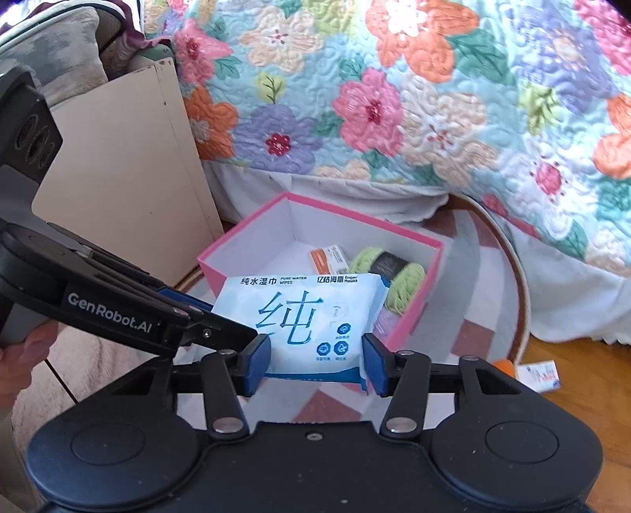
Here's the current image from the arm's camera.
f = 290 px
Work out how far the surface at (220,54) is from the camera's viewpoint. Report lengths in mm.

390 mm

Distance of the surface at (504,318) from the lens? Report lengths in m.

0.382 m

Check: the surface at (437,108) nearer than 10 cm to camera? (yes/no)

no

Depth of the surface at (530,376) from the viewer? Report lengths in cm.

30.4 cm

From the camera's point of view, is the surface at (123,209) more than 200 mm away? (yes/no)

yes

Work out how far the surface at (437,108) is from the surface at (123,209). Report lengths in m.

0.476 m

